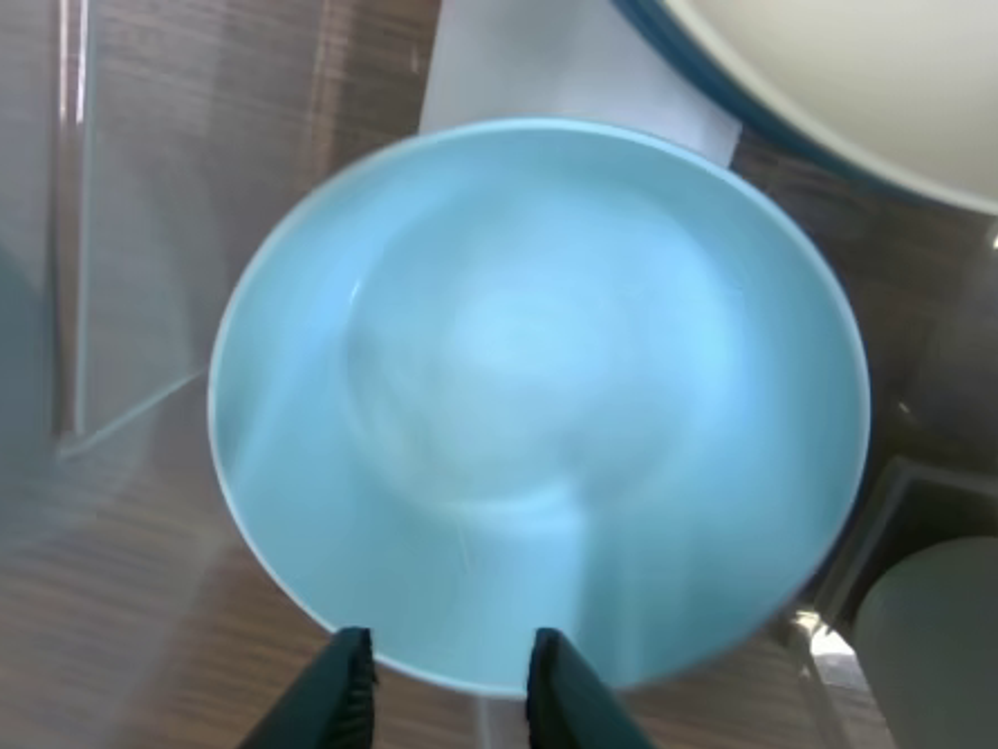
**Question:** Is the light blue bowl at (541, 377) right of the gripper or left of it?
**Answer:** right

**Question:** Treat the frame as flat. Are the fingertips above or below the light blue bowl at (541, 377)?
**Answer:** below

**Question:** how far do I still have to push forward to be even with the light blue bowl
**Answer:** roughly 99 millimeters

